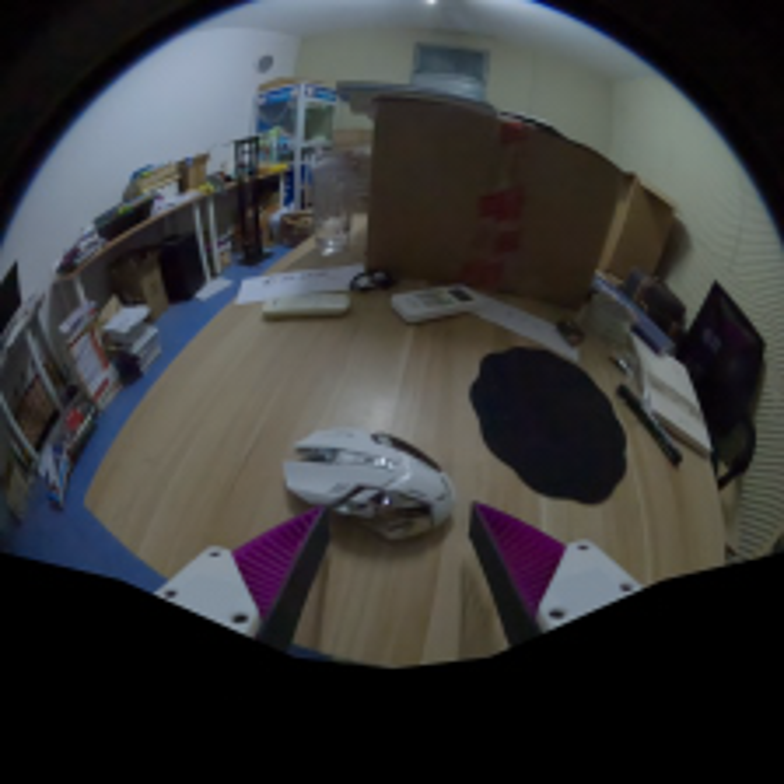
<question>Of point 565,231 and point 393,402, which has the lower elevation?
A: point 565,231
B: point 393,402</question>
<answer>B: point 393,402</answer>
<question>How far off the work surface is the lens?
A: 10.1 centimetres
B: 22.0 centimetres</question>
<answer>B: 22.0 centimetres</answer>
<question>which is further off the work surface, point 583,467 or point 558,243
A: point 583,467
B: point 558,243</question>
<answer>B: point 558,243</answer>
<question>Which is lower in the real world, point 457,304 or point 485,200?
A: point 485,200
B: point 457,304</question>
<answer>B: point 457,304</answer>
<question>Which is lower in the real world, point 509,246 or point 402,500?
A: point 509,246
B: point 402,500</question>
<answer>B: point 402,500</answer>
